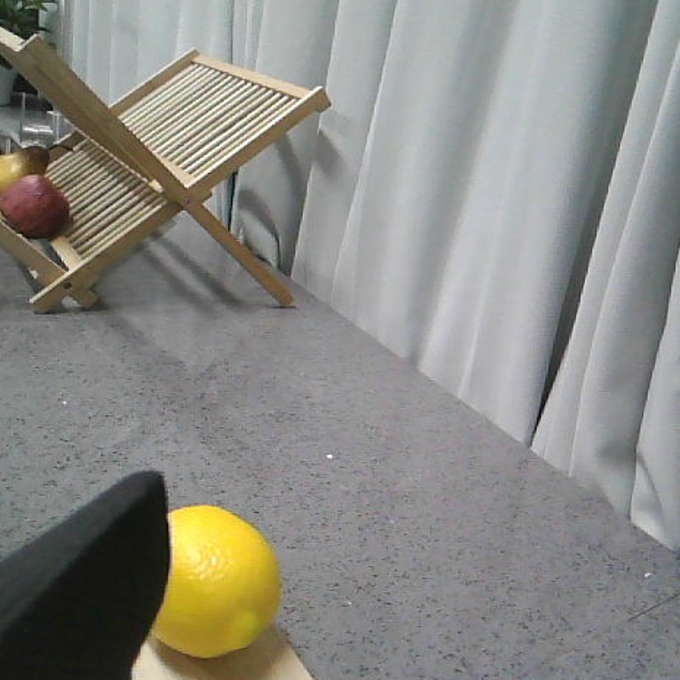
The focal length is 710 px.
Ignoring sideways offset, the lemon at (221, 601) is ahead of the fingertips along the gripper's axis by 0.169 m.
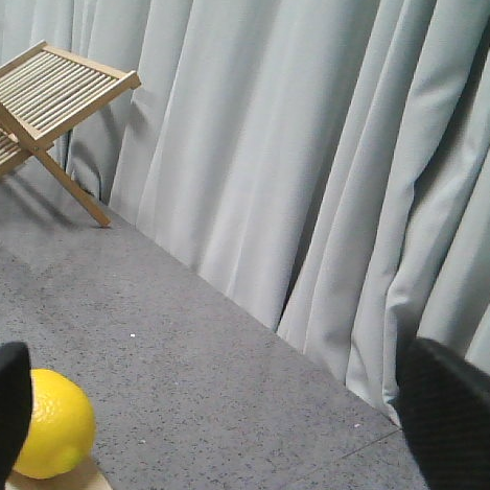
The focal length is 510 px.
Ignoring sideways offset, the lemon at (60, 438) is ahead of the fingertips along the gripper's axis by 0.168 m.
